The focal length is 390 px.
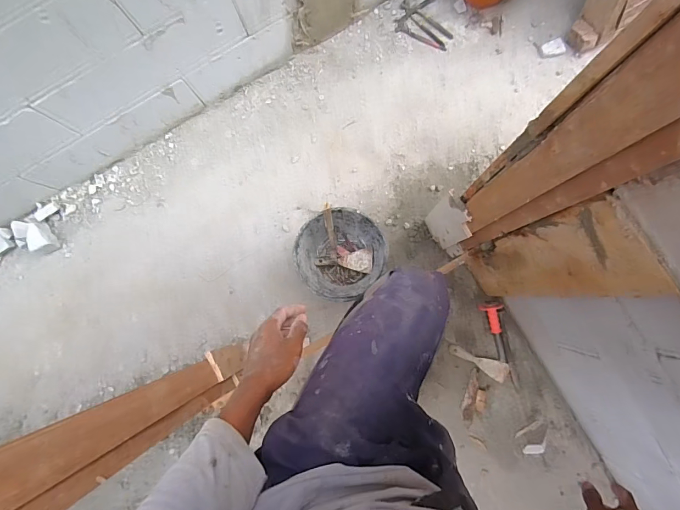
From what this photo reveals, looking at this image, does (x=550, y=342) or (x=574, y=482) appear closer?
(x=550, y=342)

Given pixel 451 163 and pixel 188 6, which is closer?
pixel 188 6

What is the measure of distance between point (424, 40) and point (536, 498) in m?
1.604

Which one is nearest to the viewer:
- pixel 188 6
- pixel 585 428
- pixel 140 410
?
pixel 140 410

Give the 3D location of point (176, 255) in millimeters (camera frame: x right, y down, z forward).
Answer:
(-598, 1, 1414)

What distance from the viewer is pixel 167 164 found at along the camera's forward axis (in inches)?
55.43

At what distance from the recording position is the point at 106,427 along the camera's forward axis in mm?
597

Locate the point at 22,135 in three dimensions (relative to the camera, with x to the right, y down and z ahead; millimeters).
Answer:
(-906, -341, 1101)

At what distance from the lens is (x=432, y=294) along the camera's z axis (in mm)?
591

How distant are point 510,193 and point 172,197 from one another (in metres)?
1.168

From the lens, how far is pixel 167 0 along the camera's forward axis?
0.944 m

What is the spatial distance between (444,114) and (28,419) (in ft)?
5.861

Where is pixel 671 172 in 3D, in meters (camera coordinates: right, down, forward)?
(0.370, -0.092, 0.430)

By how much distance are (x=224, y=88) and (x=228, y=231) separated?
499mm

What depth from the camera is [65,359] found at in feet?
4.540

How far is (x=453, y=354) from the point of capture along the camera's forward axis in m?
1.300

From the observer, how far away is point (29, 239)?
1.354 m

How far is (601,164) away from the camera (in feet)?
1.528

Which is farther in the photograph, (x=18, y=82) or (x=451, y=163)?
(x=451, y=163)

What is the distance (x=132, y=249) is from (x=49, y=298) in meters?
0.349

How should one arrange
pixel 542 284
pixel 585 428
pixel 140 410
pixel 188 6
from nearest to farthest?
pixel 140 410 → pixel 542 284 → pixel 188 6 → pixel 585 428

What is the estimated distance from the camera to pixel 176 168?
1408 millimetres

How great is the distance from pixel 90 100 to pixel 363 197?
0.869m
